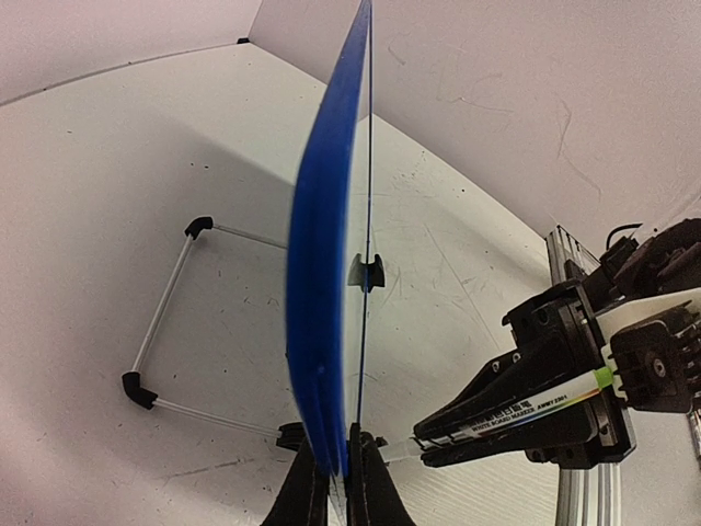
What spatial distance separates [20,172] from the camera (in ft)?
0.787

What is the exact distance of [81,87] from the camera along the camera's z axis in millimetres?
350

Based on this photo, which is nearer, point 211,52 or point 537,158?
point 211,52

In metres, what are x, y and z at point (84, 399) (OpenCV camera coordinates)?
(-0.151, 0.084, 0.173)

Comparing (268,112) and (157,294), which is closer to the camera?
(157,294)

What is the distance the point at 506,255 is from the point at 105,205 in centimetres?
51.2

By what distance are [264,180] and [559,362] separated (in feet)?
1.059

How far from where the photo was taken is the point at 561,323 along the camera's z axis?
158 millimetres

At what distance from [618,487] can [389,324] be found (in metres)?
0.337

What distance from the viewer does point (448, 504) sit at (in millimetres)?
227

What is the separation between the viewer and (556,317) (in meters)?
0.160

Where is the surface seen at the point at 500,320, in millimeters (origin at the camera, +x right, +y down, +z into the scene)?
(185, 75, 404)

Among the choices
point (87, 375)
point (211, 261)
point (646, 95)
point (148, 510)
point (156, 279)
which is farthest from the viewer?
point (646, 95)

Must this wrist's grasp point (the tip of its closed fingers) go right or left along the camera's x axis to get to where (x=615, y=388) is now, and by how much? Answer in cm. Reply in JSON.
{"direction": "right", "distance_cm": 12.3}

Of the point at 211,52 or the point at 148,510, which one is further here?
the point at 211,52

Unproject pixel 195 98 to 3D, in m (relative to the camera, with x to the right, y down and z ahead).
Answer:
(-0.192, -0.207, 0.435)

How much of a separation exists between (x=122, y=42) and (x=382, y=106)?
47.2cm

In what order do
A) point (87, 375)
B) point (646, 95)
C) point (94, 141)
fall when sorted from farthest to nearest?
point (646, 95), point (94, 141), point (87, 375)

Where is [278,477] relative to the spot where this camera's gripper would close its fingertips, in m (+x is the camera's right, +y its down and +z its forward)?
(-0.038, 0.083, 0.104)

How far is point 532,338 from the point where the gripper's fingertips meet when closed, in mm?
134

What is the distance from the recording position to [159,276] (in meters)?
0.252

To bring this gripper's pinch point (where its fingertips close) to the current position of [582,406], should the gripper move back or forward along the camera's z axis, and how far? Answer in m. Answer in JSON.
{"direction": "forward", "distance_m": 0.045}

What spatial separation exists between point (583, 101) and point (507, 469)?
0.583m

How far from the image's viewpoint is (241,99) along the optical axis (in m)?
0.480

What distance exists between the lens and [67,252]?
224 millimetres

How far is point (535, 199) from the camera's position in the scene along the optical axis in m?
0.640

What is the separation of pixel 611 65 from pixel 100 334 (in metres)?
0.762
